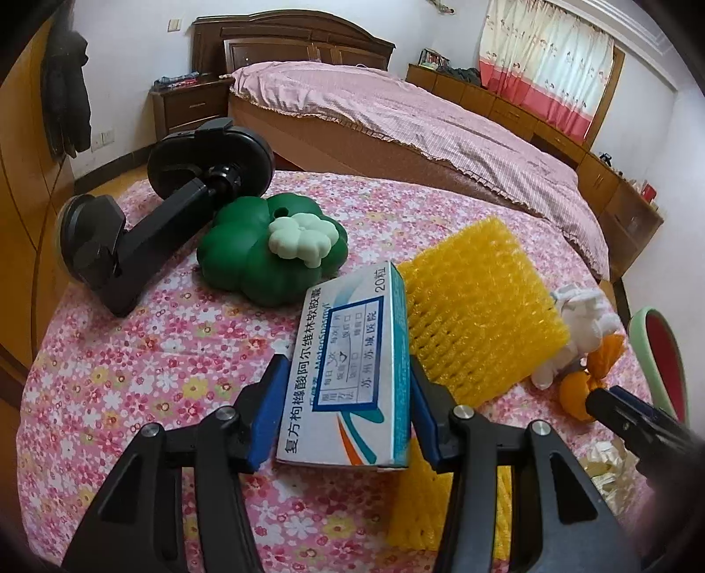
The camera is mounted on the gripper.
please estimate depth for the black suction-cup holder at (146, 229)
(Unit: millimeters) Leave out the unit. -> 117
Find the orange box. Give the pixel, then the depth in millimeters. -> Not in the image.
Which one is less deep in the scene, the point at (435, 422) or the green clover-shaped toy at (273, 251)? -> point at (435, 422)
